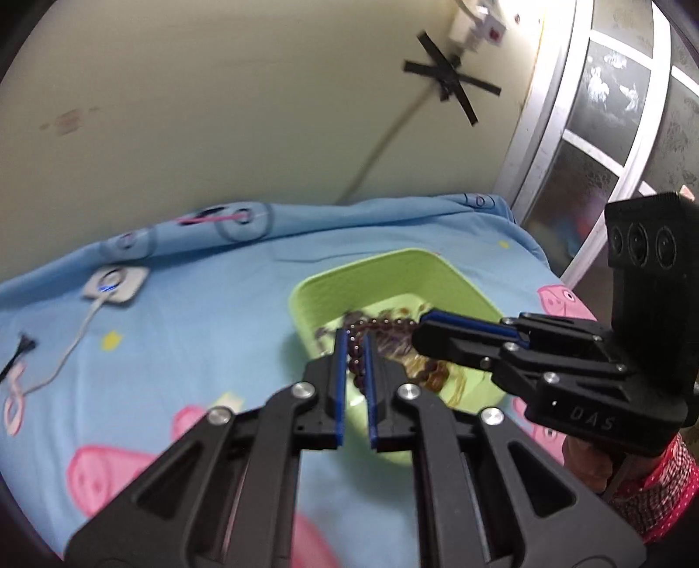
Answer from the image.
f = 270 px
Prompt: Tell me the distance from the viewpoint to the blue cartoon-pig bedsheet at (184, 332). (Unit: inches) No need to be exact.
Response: 9

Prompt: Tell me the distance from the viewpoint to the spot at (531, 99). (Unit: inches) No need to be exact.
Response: 15

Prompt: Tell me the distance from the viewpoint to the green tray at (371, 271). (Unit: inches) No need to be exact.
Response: 10

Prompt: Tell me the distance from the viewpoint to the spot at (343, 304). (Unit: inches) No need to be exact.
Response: 10

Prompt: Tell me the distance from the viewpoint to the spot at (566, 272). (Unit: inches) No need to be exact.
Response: 17

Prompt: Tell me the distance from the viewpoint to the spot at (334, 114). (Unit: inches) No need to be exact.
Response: 11

